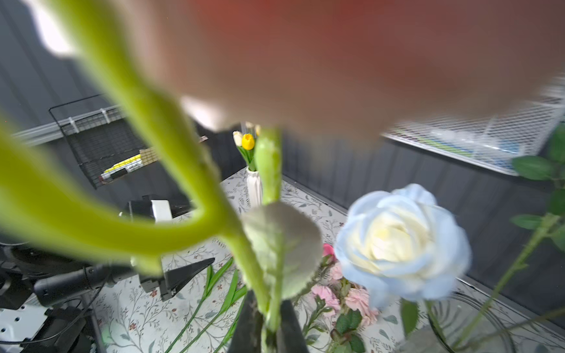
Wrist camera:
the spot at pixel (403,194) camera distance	17.8 centimetres.
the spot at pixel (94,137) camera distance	57.0 centimetres.
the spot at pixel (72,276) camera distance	24.4 centimetres.
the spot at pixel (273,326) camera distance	7.6 centimetres.
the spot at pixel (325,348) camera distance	48.3 centimetres.
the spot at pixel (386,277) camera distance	16.0 centimetres.
